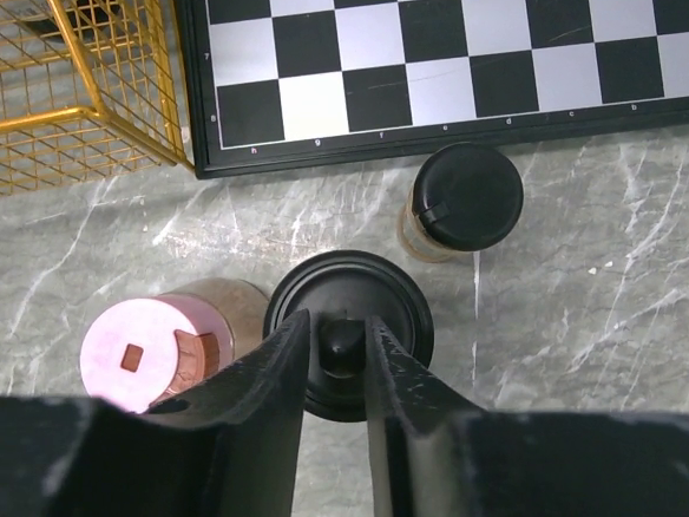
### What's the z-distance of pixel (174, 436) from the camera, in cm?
approx. 4.4 centimeters

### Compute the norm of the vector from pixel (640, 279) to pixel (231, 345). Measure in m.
approx. 0.237 meters

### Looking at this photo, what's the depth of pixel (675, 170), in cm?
approx. 27.1 centimeters

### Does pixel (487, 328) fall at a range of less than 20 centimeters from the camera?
no

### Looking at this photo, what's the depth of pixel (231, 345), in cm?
approx. 19.7 centimeters

